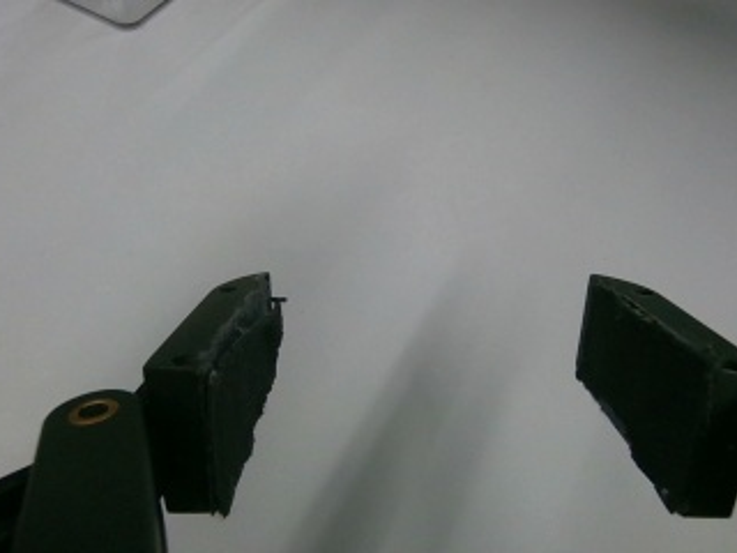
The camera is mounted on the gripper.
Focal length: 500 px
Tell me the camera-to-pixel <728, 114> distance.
approx. 23.4 centimetres
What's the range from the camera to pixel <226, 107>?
approx. 22.3 centimetres
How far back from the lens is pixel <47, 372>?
approx. 16.7 centimetres
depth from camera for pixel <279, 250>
approx. 19.1 centimetres
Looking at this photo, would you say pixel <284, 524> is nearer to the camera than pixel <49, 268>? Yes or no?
yes
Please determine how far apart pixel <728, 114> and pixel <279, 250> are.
approx. 22.2 centimetres
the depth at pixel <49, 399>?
approx. 16.3 centimetres
